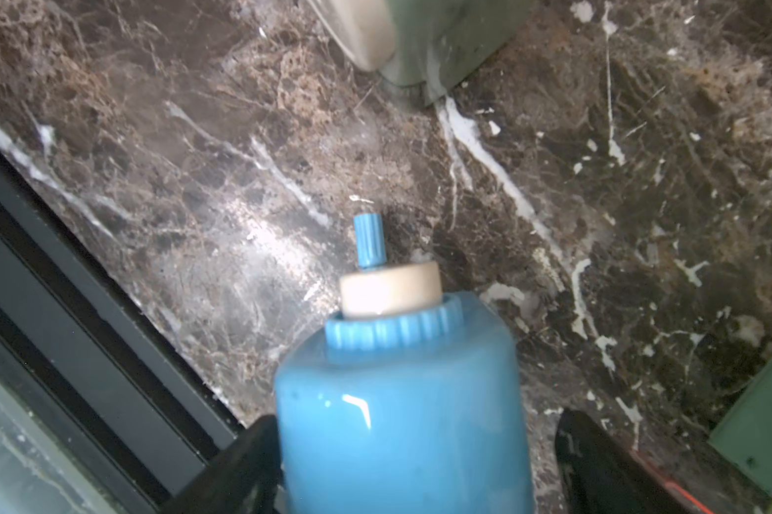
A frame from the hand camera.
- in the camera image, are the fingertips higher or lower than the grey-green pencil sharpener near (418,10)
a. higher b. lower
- b
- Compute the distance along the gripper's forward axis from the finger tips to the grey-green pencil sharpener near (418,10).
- 1.0 in
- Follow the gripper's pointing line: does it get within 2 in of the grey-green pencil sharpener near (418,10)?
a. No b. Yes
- a
